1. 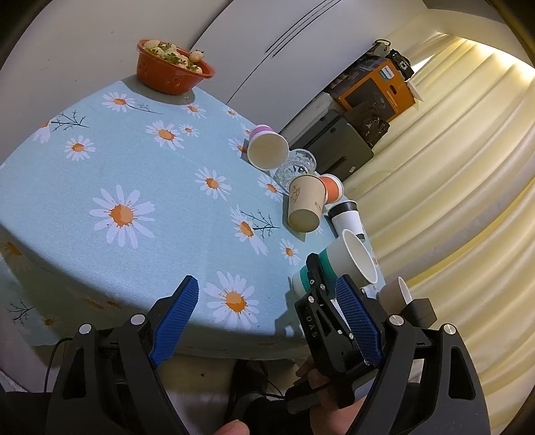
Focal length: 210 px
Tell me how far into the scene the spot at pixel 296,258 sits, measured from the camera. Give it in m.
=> 0.30
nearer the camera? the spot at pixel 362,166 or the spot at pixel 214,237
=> spot at pixel 214,237
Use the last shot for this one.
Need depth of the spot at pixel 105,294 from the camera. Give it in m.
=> 0.11
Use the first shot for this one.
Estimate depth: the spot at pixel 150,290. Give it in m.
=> 0.14
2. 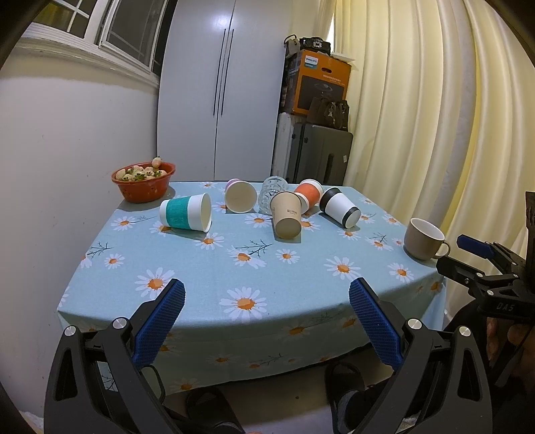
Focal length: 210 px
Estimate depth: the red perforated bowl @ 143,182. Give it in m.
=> 0.41
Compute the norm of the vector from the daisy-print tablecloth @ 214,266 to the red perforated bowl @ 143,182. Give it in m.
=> 0.28
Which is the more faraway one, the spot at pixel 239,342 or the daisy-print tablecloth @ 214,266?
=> daisy-print tablecloth @ 214,266
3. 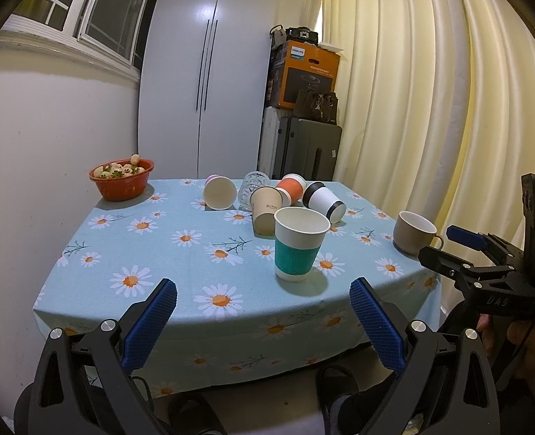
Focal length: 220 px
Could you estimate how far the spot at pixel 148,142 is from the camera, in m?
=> 1.46
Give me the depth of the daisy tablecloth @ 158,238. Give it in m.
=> 0.35
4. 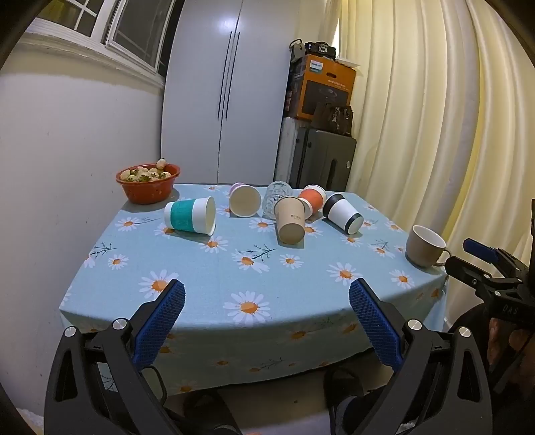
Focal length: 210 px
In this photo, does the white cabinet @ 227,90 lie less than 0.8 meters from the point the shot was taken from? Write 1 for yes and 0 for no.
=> 0
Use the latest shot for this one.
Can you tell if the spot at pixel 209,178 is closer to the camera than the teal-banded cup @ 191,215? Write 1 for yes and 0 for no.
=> 0
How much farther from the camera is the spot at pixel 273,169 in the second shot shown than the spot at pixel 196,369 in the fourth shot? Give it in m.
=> 1.55
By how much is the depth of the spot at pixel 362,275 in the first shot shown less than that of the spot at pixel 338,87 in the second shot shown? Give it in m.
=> 1.09
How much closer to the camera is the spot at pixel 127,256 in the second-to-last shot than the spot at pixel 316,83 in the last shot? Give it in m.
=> 0.95
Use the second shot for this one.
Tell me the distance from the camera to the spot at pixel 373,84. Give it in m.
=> 1.02
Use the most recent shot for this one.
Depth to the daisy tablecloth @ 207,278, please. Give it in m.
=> 0.29
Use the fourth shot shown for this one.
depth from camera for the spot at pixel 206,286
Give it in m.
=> 0.28
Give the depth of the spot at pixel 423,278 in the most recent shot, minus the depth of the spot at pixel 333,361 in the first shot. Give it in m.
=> 0.20
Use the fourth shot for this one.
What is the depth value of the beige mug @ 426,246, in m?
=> 0.35
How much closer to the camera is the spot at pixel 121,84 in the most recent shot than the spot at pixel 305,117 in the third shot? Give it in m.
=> 0.69
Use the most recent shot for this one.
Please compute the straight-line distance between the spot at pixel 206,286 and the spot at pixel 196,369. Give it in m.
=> 0.15
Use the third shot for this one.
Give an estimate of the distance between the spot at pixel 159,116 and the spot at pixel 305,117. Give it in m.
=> 1.09
